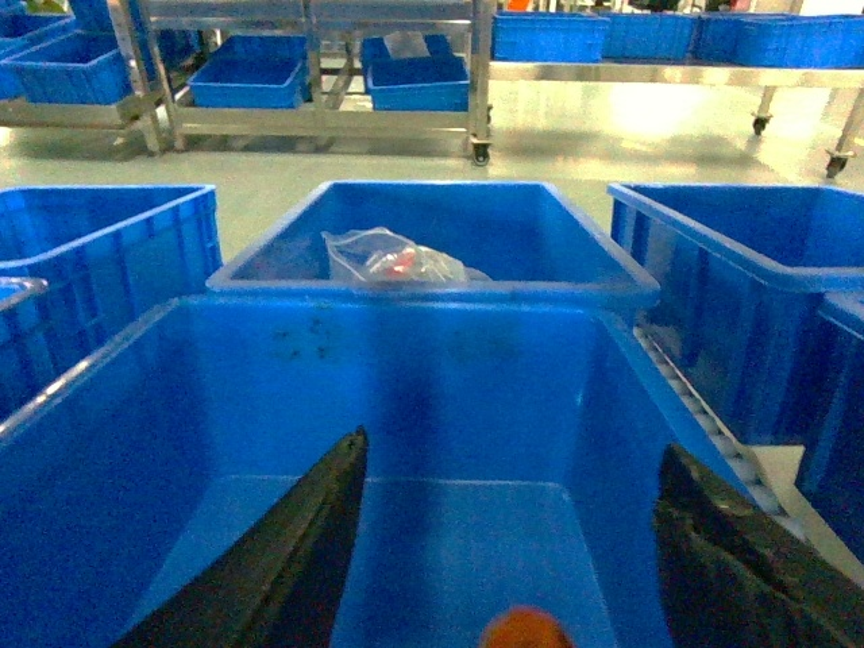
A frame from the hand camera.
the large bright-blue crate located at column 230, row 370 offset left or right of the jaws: Left by 0.172 metres.
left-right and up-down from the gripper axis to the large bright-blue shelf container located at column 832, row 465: Right by 0.288 metres, then down by 0.226 metres.
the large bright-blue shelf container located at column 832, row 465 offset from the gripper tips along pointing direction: 0.238 metres.
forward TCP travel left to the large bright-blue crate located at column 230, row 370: 0.260 metres.
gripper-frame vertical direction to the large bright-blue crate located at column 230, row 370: Down.
